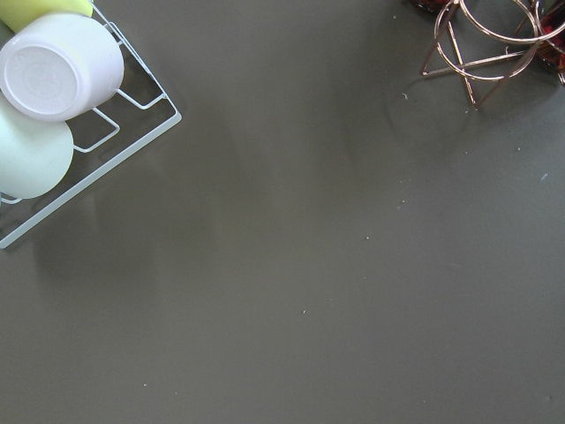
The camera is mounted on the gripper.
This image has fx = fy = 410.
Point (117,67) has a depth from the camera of 0.33 m.
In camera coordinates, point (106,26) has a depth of 0.44 m.
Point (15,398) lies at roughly 0.39 m from the camera.
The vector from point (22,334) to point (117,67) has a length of 0.28 m.
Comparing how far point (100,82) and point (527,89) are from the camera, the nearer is point (100,82).
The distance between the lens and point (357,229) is 0.39 m.
